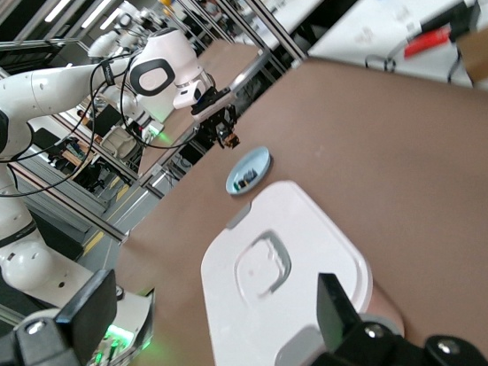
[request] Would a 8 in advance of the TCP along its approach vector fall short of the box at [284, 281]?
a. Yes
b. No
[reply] a
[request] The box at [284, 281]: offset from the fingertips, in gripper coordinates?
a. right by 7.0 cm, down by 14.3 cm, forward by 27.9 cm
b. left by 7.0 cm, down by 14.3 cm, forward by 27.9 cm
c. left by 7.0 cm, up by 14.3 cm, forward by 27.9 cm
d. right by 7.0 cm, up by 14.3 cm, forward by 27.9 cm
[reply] a
